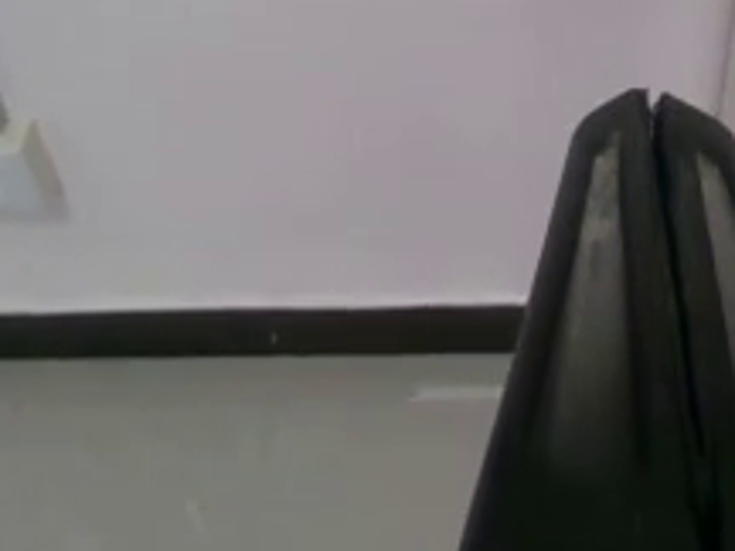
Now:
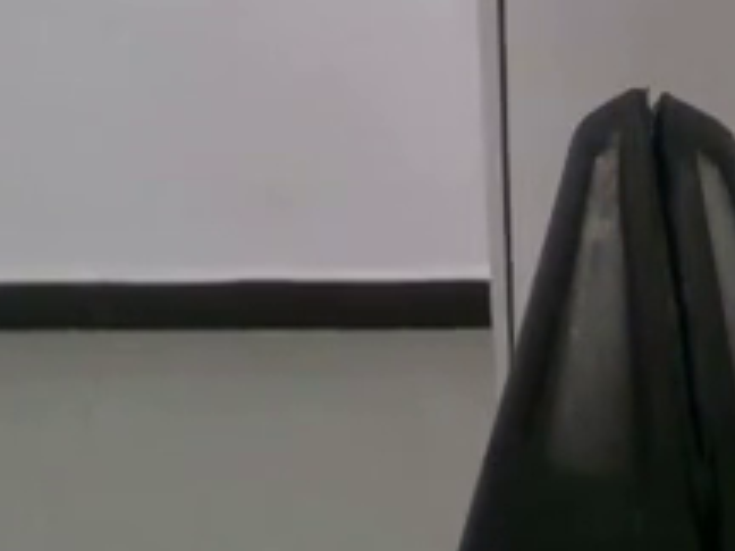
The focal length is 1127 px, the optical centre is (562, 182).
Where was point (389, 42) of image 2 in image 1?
[612, 65]
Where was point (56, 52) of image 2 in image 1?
[270, 79]
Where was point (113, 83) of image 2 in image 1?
[324, 109]
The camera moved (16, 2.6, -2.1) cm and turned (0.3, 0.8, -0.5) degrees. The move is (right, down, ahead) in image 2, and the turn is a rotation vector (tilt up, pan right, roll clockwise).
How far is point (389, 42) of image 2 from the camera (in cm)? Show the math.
Match in image 1: (612, 65)
Lens distortion: small
Corrected for the turn = (612, 65) rotated by (-0.3, -0.8, 0.5) degrees = (597, 71)
Disparity in x = 597 - 389 = 208 px
Pixels from centre = 597 - 562 = 35 px
Depth = (focal length * move right - pixels from centre * move ahead) / disparity = (1127 * 16 - 35 * (-2.1)) / 208 = (18032 - (-73.5)) / 208 = 18105.5 / 208 = 87.0 cm
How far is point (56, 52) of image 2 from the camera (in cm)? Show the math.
Match in image 1: (270, 79)
Lens distortion: small
Corrected for the turn = (270, 79) rotated by (-0.3, -0.8, 0.5) degrees = (254, 82)
Disparity in x = 254 - 56 = 198 px
Pixels from centre = 254 - 562 = -308 px
Depth = (focal length * move right - pixels from centre * move ahead) / disparity = (1127 * 16 - (-308) * (-2.1)) / 198 = (18032 - 646.8) / 198 = 17385.2 / 198 = 87.8 cm
